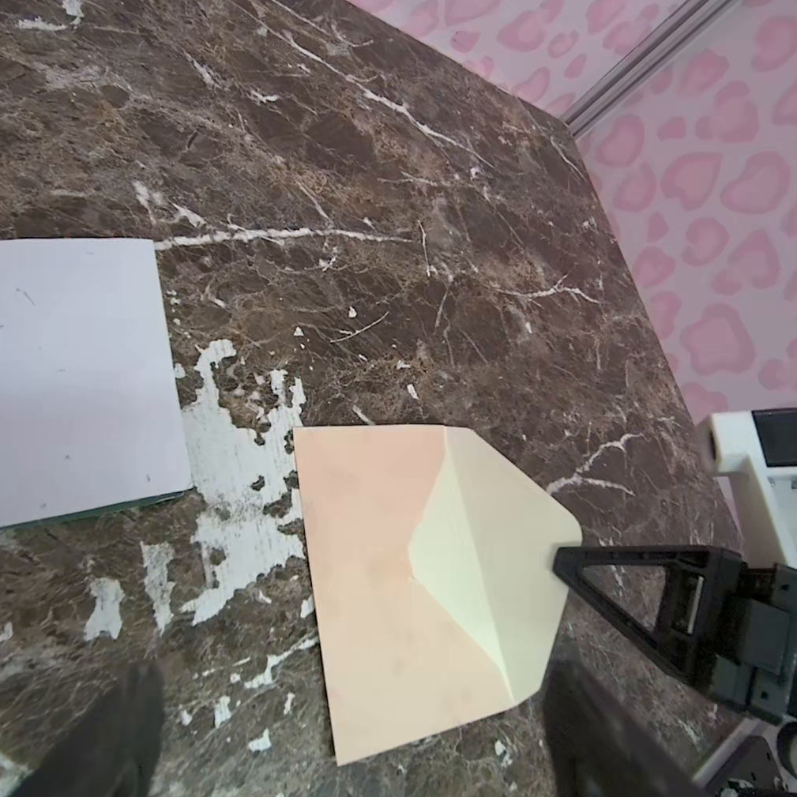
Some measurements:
Operator: A scan reads the image's pixels row by row starting from the top. Which does it reach first, the peach envelope seen at (370, 587) or the whitish letter seen at (69, 381)?
Robot: The whitish letter.
Operator: Sweeping your gaze up the frame from its lower edge, which would you notice first, the peach envelope seen at (370, 587) or the whitish letter seen at (69, 381)?
Robot: The peach envelope.
Operator: A sideways reach starts at the whitish letter seen at (69, 381) and ends at the peach envelope seen at (370, 587). Which image direction is that, right or left?
Robot: Right.
Operator: Camera's-eye view: which sideways move, right or left, would risk hitting the whitish letter seen at (69, 381)?
Robot: Left.
